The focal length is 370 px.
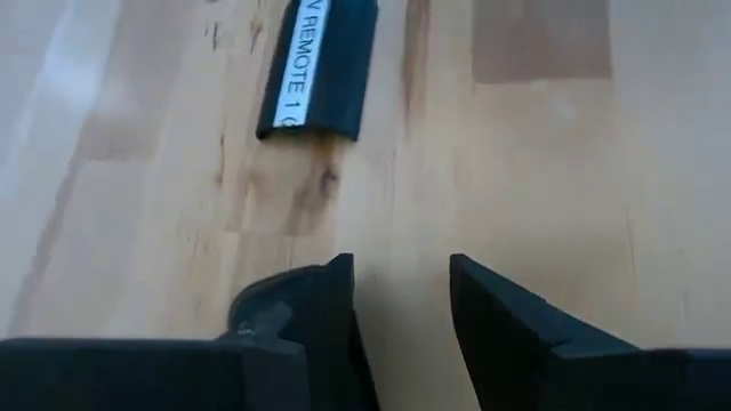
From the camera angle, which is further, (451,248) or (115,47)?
(115,47)

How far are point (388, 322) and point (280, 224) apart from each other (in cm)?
5.4

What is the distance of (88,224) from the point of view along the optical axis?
6.59 inches

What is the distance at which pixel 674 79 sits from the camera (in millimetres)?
113

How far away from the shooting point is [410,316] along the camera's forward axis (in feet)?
0.378

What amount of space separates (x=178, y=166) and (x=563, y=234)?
153 mm

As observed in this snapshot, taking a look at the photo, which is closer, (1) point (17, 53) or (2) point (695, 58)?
(2) point (695, 58)

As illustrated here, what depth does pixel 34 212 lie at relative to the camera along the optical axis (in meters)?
0.180

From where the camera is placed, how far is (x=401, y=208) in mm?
126

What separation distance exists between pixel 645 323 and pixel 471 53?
0.103 meters

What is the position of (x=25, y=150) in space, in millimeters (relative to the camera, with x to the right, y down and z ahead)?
(-186, -32, 198)

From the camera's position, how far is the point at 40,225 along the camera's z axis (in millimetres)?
176

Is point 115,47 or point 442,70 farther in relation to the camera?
point 115,47

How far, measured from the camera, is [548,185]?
0.115 m

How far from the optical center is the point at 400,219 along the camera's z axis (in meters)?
0.125

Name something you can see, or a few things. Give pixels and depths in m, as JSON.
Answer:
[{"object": "white label", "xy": [302, 63], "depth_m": 0.146}]

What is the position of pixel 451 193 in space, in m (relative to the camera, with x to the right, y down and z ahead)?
(0.027, -0.005, 0.123)

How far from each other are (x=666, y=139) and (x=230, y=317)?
0.497ft
